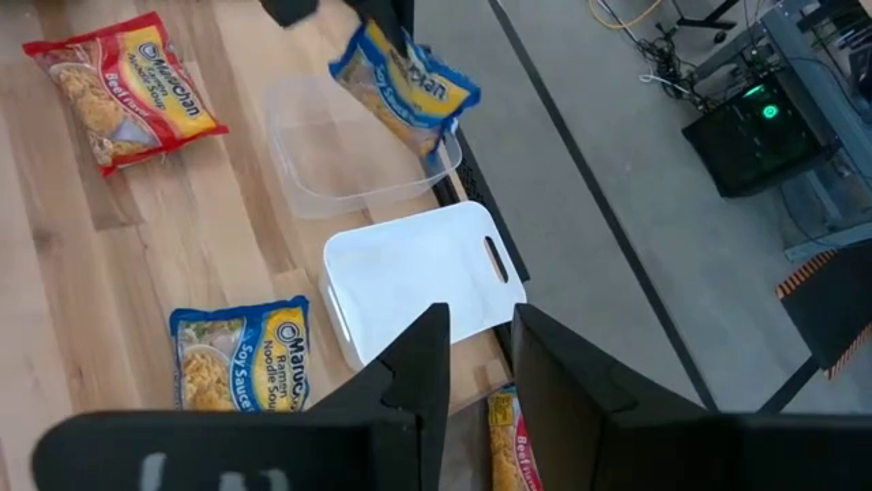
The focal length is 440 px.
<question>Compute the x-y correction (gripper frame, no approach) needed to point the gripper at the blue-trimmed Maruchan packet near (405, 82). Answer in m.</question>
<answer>The alignment correction needed for the blue-trimmed Maruchan packet near (405, 82) in the end effector's frame is 0.044m left and 0.057m up.</answer>
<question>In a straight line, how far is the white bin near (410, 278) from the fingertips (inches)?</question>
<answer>The white bin near (410, 278) is 16.0in away.</answer>
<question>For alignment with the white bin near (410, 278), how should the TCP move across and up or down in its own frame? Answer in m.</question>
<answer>Aligning the claw with the white bin near (410, 278) in the gripper's frame takes 0.046m left and 0.158m down.</answer>
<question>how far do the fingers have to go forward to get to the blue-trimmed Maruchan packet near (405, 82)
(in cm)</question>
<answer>It's 34.3cm.</answer>
